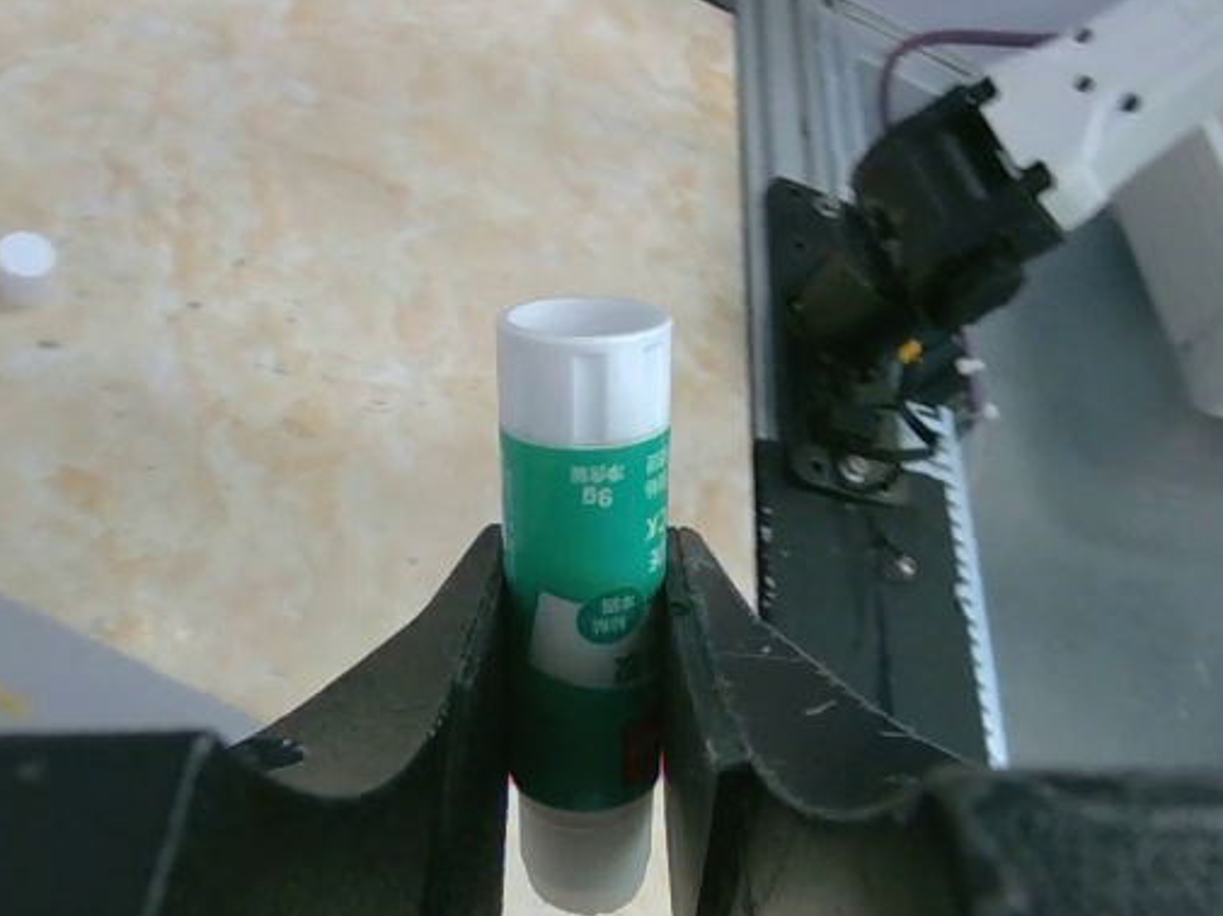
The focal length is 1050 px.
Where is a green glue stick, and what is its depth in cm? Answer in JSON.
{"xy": [584, 347], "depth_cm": 10.7}
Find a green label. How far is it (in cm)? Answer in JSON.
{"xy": [584, 495], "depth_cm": 11.3}
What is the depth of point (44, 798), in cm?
3.3
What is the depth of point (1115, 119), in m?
0.414
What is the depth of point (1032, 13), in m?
0.749
